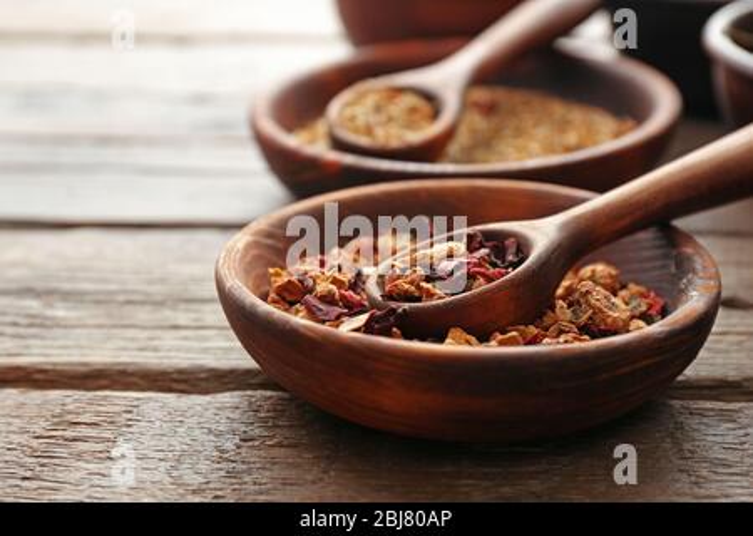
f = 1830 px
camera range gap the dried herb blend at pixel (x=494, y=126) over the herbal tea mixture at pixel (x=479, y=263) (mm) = 169
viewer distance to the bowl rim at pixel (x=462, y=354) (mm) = 412
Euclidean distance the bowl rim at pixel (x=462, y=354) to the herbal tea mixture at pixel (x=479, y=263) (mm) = 54
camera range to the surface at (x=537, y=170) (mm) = 539
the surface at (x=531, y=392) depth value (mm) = 414
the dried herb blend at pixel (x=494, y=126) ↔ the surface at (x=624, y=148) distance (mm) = 84
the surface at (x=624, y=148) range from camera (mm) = 555
